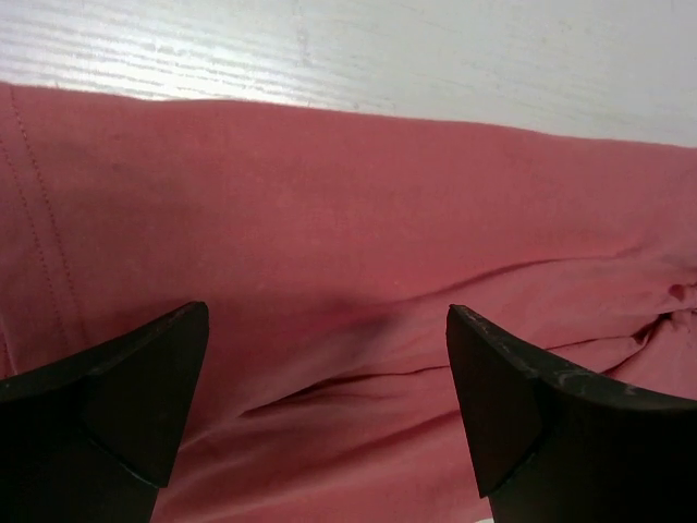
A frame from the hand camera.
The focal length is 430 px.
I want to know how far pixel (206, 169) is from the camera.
The depth is 15.4 cm.
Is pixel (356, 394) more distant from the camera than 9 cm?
yep
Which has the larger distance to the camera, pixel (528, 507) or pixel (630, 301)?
Pixel (630, 301) is more distant.
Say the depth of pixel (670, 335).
30.1 cm or so.
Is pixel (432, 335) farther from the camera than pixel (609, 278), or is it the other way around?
Farther: pixel (609, 278)
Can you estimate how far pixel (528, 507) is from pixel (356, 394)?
Just about 11.7 cm.
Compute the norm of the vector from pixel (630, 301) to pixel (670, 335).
Just about 6.0 cm.
